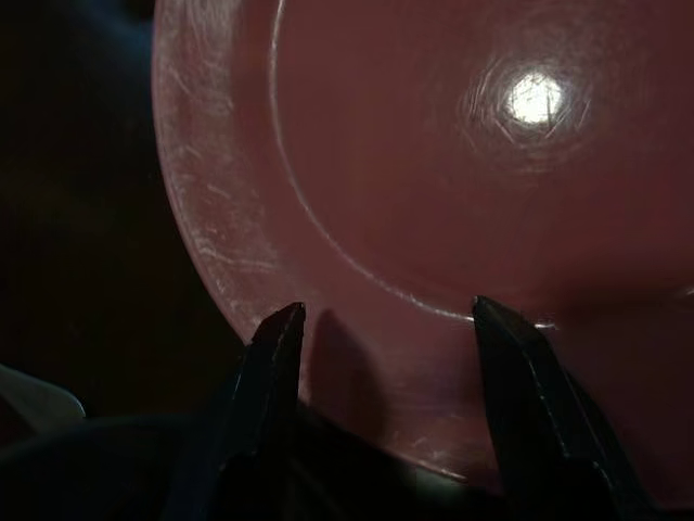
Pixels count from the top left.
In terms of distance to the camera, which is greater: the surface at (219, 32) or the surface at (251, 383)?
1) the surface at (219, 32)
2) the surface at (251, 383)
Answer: 1) the surface at (219, 32)
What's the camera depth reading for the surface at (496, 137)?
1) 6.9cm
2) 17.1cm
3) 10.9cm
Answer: 3) 10.9cm
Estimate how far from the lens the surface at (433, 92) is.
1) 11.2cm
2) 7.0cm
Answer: 1) 11.2cm
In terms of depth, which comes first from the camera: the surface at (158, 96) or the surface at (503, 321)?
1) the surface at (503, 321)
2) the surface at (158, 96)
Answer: 1) the surface at (503, 321)
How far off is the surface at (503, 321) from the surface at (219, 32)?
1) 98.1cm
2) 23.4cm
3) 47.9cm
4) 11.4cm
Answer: 4) 11.4cm
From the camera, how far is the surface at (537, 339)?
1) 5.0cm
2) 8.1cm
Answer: 2) 8.1cm
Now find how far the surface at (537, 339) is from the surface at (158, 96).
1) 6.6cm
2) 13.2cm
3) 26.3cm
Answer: 2) 13.2cm
